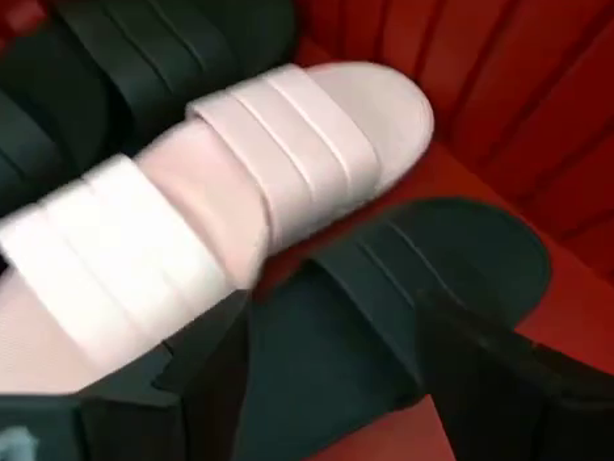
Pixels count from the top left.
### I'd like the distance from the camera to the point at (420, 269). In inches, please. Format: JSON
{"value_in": 7.7}

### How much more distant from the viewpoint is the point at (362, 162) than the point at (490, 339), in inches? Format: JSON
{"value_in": 5.8}

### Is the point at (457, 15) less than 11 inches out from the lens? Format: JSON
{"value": true}

